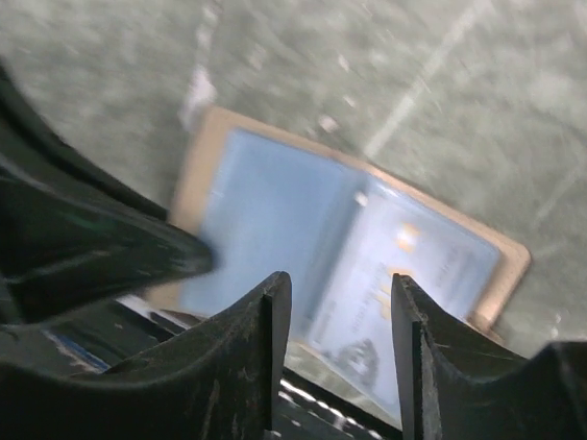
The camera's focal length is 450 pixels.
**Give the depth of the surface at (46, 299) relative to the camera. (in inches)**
Roughly 7.8 inches.

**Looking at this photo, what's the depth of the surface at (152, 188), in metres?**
It's 0.288 metres away.

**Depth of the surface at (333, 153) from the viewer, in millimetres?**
The camera is 221 millimetres from the surface at (333, 153).

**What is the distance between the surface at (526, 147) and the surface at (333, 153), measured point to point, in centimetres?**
Close to 8.9 centimetres.

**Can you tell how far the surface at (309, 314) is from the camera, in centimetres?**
I'd say 23.3 centimetres.

